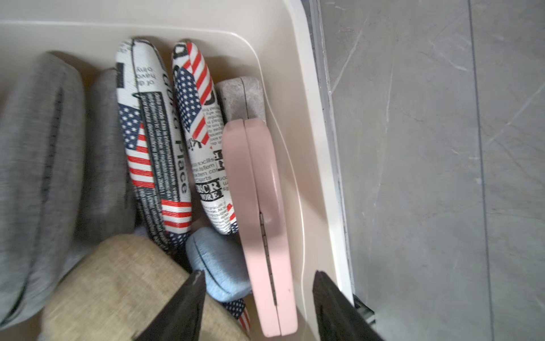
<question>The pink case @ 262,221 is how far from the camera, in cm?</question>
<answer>11.9 centimeters.</answer>
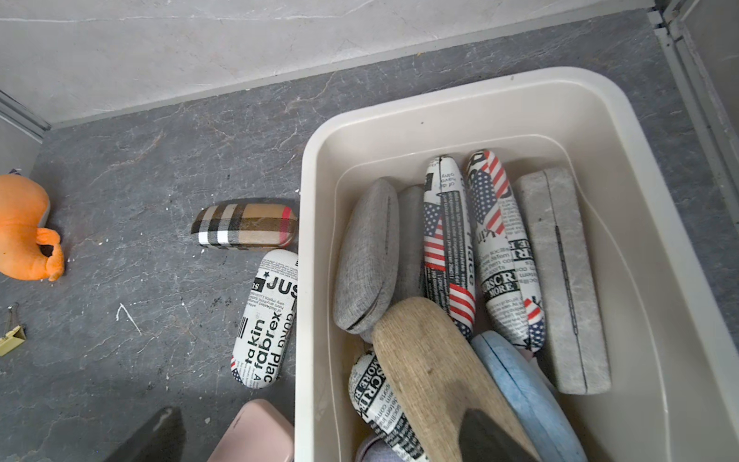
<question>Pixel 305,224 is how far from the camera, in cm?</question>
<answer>24.0 centimeters.</answer>
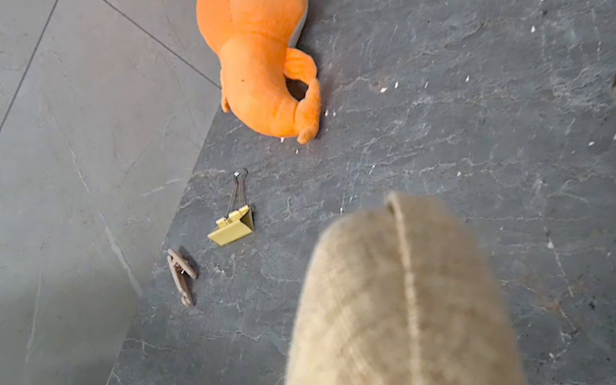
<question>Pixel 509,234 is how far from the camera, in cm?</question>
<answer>31.9 centimeters.</answer>
